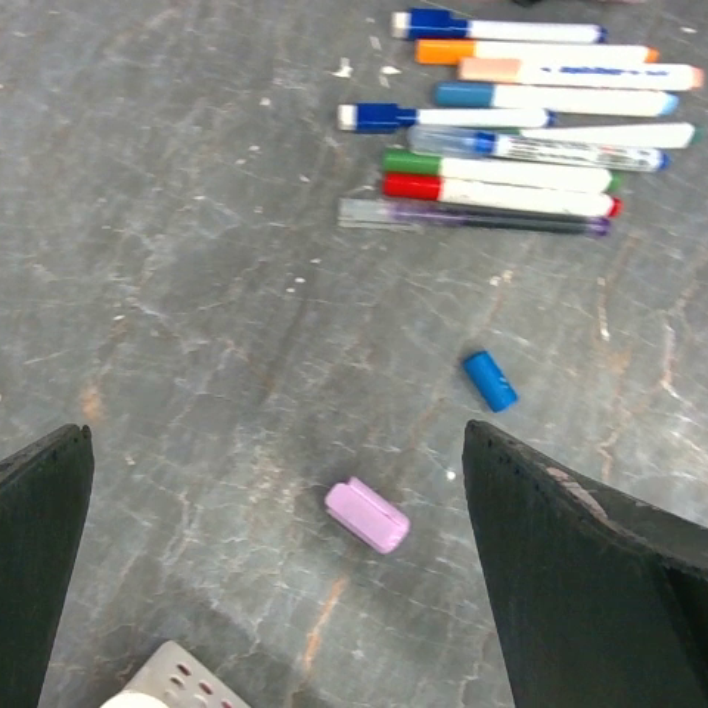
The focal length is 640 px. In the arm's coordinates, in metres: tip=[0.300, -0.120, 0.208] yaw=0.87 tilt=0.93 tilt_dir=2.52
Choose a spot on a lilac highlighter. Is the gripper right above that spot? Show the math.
Lilac highlighter: pixel (357, 508)
Where the gripper would land: (315, 407)
Error right in the picture: about 0.022 m
Error up in the picture: about -0.051 m
Picture right, in the arm's axes = (cos(yaw), sin(yaw)) = (cos(0.87), sin(0.87)) = (0.645, 0.764)
Picture up, in the arm's axes = (-sin(yaw), cos(yaw)) = (-0.764, 0.645)
Move = error right * picture right + error up * picture up = 0.022 * (0.645, 0.764) + (-0.051) * (-0.764, 0.645) = (0.053, -0.016) m
Target = tip + move = (0.300, -0.120) + (0.053, -0.016) = (0.353, -0.136) m
Distance to move = sqrt(0.053^2 + (-0.016)^2) = 0.055 m
Lined up (within 0.02 m)? 0.055 >= 0.02, so no
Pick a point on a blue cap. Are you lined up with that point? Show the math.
Blue cap: pixel (483, 372)
Where the gripper would land: (315, 407)
Error right in the picture: about 0.087 m
Error up in the picture: about 0.018 m
Picture right, in the arm's axes = (cos(yaw), sin(yaw)) = (cos(0.87), sin(0.87)) = (0.645, 0.764)
Picture up, in the arm's axes = (-sin(yaw), cos(yaw)) = (-0.764, 0.645)
Move = error right * picture right + error up * picture up = 0.087 * (0.645, 0.764) + 0.018 * (-0.764, 0.645) = (0.042, 0.078) m
Target = tip + move = (0.300, -0.120) + (0.042, 0.078) = (0.342, -0.042) m
Distance to move = sqrt(0.042^2 + 0.078^2) = 0.089 m
Lined up (within 0.02 m)? 0.089 >= 0.02, so no
